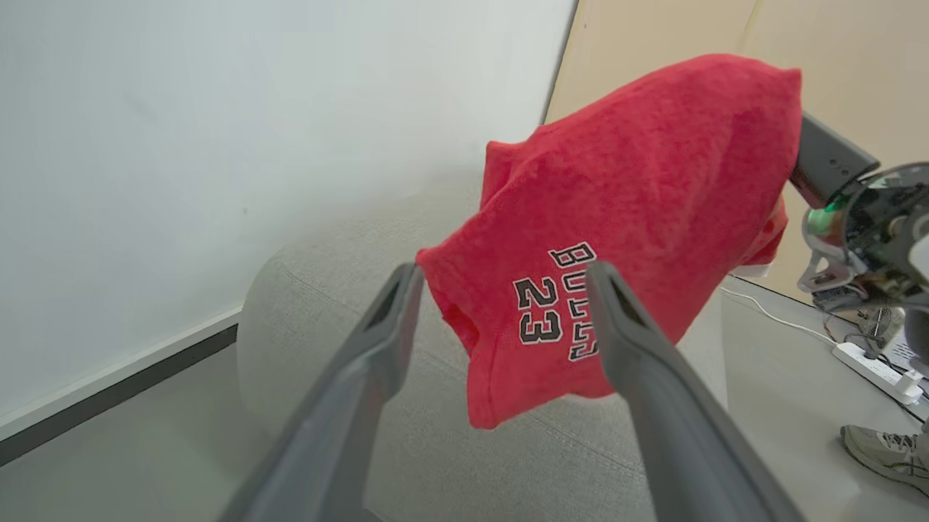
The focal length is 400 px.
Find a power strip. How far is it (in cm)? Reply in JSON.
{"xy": [873, 364], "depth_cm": 103.6}
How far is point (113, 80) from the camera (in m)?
0.433
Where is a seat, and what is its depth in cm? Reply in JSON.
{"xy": [319, 316], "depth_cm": 41.7}
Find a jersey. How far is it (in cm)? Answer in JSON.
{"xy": [627, 200], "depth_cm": 18.5}
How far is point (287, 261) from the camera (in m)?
0.458
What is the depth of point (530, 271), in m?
0.202
